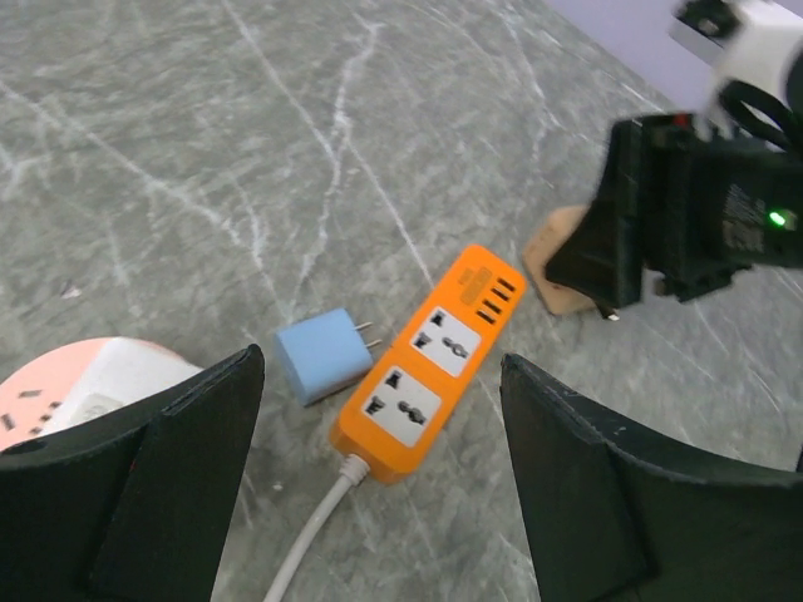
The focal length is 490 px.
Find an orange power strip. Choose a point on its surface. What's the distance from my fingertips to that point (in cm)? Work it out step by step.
Where the fingertips would meet: pixel (380, 362), depth: about 14.9 cm
Orange power strip: pixel (392, 420), depth: about 25.7 cm
Ahead = object depth - fingertip depth = 25.7 - 14.9 = 10.8 cm
Right of the fingertips: about 0.2 cm
Down from the fingertips: about 4.3 cm
Distance = sqrt(ahead^2 + right^2 + down^2) = sqrt(10.8^2 + 0.2^2 + 4.3^2) = 11.6 cm
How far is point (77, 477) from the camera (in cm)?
6.5
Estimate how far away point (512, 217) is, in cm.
39.8
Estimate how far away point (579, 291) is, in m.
0.307
